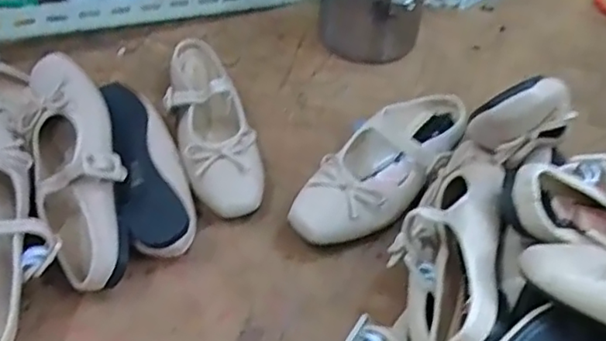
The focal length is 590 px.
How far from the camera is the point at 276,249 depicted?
56.8cm

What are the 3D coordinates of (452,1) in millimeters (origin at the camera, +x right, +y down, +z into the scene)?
(220, -249, 868)

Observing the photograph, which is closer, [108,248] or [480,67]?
[108,248]

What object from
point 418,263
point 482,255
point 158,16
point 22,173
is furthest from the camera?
point 158,16

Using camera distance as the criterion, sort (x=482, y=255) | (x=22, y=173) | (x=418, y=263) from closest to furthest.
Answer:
(x=482, y=255) < (x=418, y=263) < (x=22, y=173)

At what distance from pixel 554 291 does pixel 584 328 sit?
4.3 centimetres

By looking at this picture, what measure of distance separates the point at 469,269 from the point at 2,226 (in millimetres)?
362

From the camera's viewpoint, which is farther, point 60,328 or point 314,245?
point 314,245

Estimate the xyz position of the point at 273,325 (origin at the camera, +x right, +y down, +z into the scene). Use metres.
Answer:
(-0.025, 0.134, 0.512)

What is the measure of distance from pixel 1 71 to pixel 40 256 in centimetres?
28.9

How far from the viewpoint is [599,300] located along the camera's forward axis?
36.5cm

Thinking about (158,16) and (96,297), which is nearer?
(96,297)

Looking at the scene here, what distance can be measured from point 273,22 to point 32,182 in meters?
0.415

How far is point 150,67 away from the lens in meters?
0.745

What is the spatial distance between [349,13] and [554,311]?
1.482 ft

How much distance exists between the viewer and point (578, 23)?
2.817 ft

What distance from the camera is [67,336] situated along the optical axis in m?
0.500

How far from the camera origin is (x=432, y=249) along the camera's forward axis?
0.509m

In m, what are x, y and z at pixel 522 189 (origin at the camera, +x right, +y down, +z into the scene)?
(0.163, 0.014, 0.436)

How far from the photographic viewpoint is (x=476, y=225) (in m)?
0.441

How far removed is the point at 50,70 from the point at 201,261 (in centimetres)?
23.8

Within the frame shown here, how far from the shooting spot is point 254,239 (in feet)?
1.898

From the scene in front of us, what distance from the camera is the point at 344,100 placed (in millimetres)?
698
